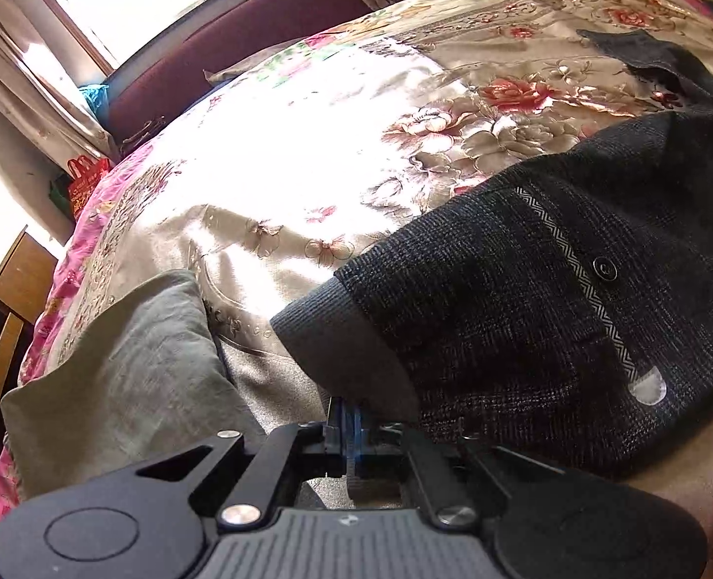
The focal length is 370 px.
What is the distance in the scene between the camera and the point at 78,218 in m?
1.691

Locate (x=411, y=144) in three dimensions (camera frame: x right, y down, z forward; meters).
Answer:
(0.054, -0.142, 0.339)

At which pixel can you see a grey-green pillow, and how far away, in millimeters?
(118, 367), 197 millimeters

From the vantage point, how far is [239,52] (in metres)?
1.617

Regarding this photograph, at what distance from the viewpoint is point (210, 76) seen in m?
1.646

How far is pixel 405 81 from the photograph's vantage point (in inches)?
17.61

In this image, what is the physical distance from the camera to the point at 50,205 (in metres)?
1.627

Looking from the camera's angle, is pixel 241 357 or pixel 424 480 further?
pixel 241 357

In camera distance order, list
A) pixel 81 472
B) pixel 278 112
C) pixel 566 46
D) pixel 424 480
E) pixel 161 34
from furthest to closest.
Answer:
1. pixel 161 34
2. pixel 278 112
3. pixel 566 46
4. pixel 81 472
5. pixel 424 480

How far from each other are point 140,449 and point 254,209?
9.95 inches

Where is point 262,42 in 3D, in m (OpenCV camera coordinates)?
(-0.487, -1.343, 1.612)

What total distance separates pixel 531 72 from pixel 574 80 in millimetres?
59

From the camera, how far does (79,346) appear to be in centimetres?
20.5

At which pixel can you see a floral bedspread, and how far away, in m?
[295, 142], 0.445 m

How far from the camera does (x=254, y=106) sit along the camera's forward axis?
66.9cm

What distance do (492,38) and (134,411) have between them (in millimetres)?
672

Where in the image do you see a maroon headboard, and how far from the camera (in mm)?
[226, 52], 1600 mm

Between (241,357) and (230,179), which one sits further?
(230,179)

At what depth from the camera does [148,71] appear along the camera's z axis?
1.569m

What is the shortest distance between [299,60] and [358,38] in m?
0.164
